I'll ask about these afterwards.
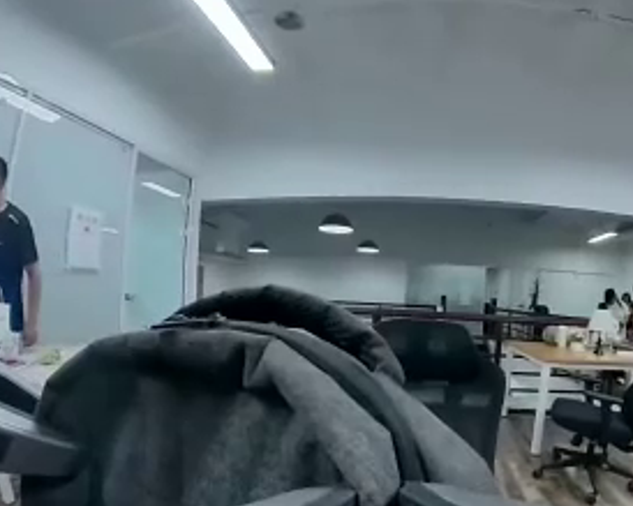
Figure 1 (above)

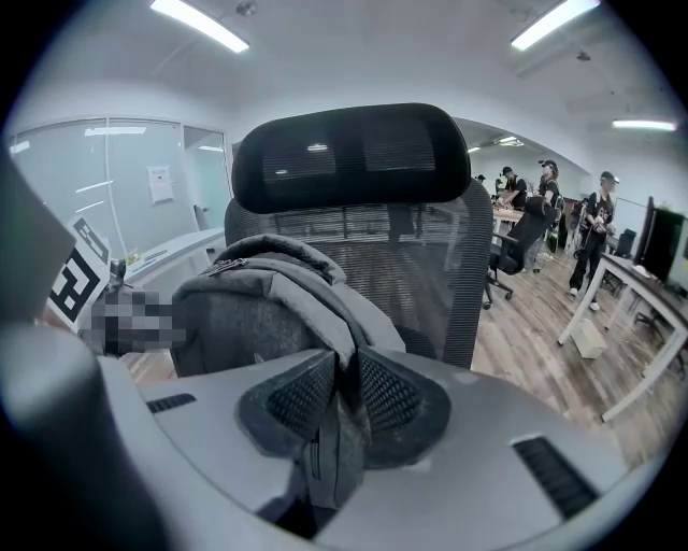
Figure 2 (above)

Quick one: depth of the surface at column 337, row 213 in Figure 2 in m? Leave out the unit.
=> 0.27
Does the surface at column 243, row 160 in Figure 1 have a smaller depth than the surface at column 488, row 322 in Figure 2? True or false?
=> False.
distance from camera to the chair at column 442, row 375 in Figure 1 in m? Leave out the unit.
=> 0.92
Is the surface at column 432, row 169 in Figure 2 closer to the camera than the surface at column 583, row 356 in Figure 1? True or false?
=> True.
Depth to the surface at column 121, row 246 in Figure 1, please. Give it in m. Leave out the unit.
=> 3.08
